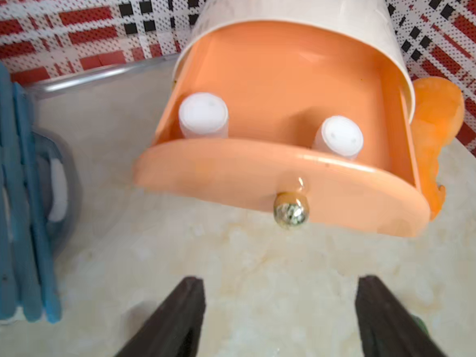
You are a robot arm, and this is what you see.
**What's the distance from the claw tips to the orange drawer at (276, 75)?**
Around 20 centimetres.

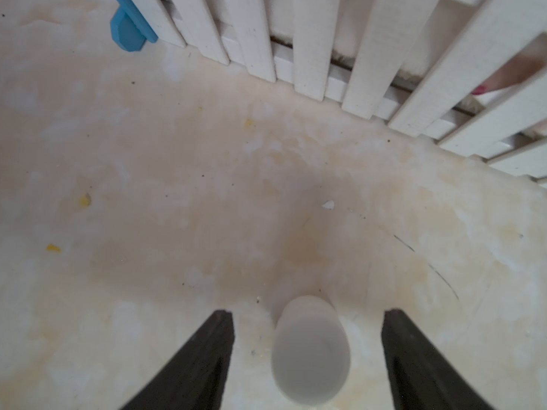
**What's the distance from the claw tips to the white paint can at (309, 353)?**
Around 2 centimetres.

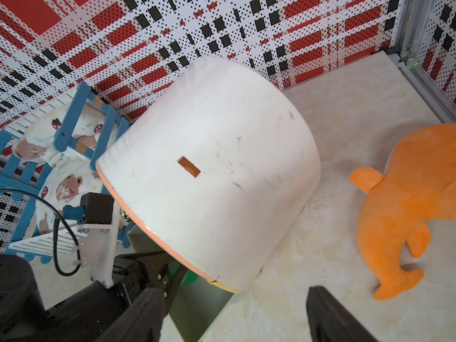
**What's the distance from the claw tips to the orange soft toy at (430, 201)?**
Around 28 centimetres.

